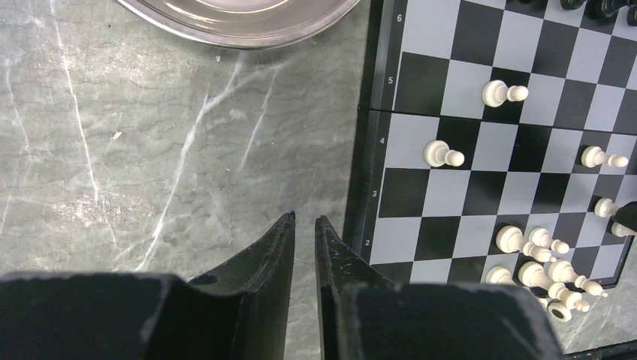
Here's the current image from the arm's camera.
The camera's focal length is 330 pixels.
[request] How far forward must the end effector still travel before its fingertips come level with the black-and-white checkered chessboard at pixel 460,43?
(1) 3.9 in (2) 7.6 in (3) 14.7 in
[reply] 1
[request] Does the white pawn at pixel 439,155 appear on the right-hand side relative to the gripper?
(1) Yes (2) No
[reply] 1
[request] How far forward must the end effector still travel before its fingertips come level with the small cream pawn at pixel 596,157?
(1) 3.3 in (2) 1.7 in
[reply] 1
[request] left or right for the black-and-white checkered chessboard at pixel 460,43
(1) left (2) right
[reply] 2
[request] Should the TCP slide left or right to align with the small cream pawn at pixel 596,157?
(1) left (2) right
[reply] 2
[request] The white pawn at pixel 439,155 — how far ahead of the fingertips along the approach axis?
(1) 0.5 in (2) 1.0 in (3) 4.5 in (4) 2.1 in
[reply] 4
